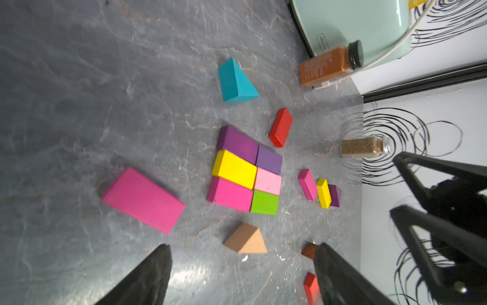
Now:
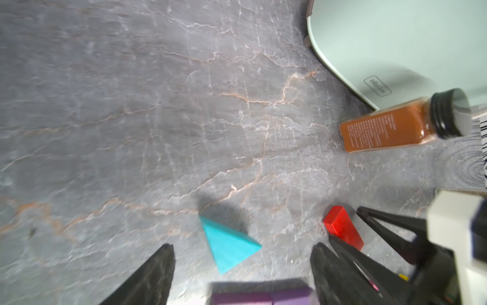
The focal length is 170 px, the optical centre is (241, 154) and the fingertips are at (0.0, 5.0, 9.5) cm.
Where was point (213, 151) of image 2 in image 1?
[230, 30]
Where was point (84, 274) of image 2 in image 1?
[141, 58]
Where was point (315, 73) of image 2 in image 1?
[289, 24]
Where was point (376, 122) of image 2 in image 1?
[321, 58]
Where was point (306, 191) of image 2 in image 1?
[278, 95]
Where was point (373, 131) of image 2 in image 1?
[319, 65]
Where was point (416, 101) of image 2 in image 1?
[342, 46]
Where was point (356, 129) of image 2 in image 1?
[309, 65]
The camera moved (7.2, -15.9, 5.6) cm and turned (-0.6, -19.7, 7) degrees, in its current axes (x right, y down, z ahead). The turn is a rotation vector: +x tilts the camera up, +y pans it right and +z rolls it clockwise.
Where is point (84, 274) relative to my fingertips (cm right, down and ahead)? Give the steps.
In image 1: (141, 58)
Lens distortion: small, but non-square pixels can throw off triangulation
Depth: about 12.6 cm
Right of the camera: about -11.6 cm
Down from the camera: about 8.3 cm
From the fingertips = (right, down, depth) - fingertips = (-11.6, 8.3, 12.6) - (0.0, 5.0, 9.5) = (-11.6, 3.3, 3.1) cm
Would the fingertips close on that exact spot? no
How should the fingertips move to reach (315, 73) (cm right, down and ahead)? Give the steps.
In image 1: (289, 24)
Lens distortion: small, but non-square pixels can throw off triangulation
Depth: about 23.4 cm
Right of the camera: about 10.3 cm
Down from the camera: about -10.3 cm
From the fingertips = (right, down, depth) - fingertips = (10.3, -10.3, 23.4) - (0.0, 5.0, 9.5) = (10.3, -15.3, 13.9) cm
Would the fingertips close on that exact spot? no
